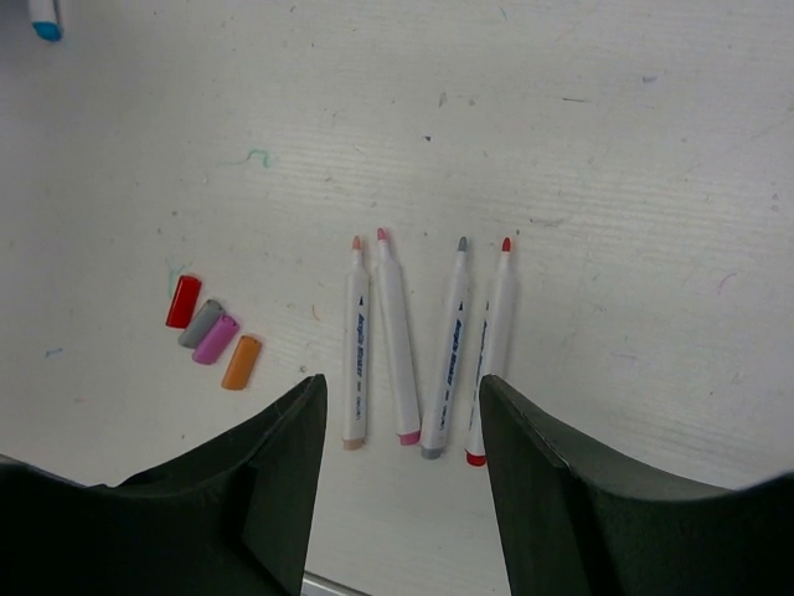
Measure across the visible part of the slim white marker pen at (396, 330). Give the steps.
Actual size ~ 11.3 cm
Edge pixels: (383, 228), (411, 444)
Apparent size = sqrt((411 - 383)**2 + (444 - 228)**2) = 218 px
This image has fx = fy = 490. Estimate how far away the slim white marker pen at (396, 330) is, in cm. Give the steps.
Depth = focal length * actual size / apparent size = 490 * 11.3 / 218 = 25.4 cm
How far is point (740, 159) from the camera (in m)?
0.21
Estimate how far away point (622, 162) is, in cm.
22.3
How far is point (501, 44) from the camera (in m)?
0.23
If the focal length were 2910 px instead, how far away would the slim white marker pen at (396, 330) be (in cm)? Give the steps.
Depth = focal length * actual size / apparent size = 2910 * 11.3 / 218 = 150.8 cm
